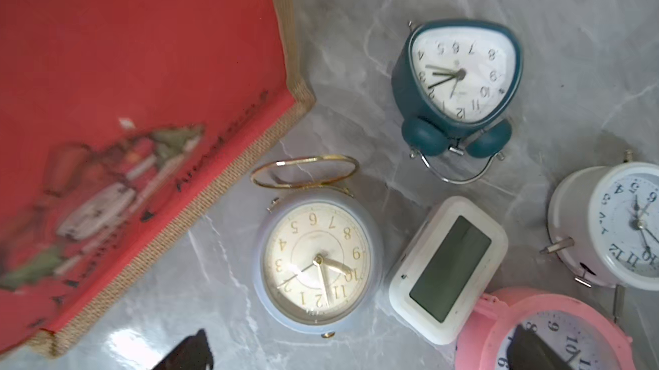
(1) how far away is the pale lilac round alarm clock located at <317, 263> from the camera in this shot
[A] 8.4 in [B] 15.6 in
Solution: A
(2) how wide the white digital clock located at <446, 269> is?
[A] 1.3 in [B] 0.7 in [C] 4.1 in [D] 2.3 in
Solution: D
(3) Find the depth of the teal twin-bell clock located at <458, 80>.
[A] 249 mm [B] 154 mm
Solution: A
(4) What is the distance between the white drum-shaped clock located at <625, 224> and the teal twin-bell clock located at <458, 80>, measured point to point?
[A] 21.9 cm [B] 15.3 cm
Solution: B
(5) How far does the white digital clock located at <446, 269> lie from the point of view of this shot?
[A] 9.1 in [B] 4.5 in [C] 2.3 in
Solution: A
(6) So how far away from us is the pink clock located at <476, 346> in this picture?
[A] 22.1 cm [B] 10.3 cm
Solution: A
